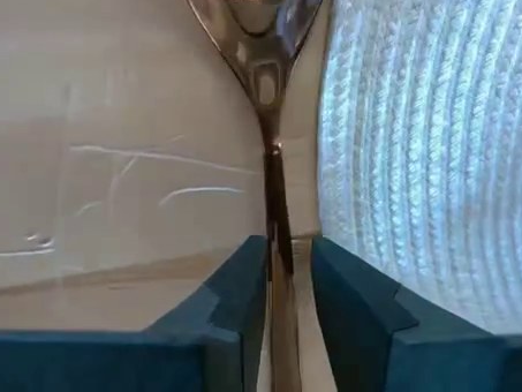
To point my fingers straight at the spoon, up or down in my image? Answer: Up.
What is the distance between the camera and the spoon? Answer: 8.0 centimetres.
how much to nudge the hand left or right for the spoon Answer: 0.9 centimetres left.
